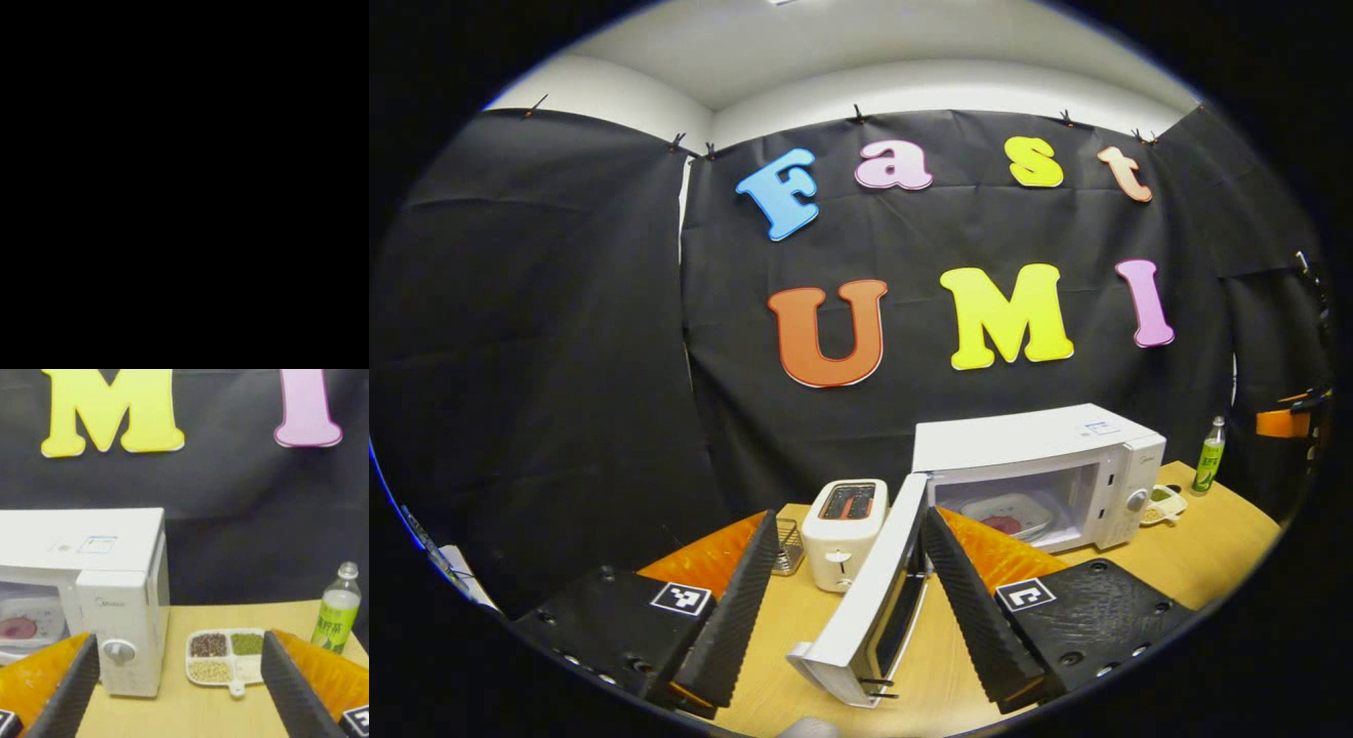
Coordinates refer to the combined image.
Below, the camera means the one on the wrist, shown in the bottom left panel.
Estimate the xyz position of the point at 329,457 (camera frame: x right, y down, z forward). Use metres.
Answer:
(0.352, -0.251, 0.700)

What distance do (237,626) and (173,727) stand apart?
0.300 m

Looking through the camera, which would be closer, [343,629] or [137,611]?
[137,611]

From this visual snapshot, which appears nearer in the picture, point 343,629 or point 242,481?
point 343,629

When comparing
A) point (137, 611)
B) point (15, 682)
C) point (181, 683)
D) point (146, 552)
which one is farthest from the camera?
point (181, 683)

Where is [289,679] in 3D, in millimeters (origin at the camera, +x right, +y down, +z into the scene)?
(40, 56, 113)

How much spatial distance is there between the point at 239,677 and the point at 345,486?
0.559m

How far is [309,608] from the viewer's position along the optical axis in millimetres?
705

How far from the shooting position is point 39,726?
0.255ft

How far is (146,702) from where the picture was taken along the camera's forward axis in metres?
0.468

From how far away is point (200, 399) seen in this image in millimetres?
677

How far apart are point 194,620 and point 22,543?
39.8 cm

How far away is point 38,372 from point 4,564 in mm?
585

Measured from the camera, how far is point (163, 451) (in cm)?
73.0

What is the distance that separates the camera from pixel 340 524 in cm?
76.3

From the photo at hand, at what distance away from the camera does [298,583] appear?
834mm

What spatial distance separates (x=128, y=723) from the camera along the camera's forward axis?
42.4 cm
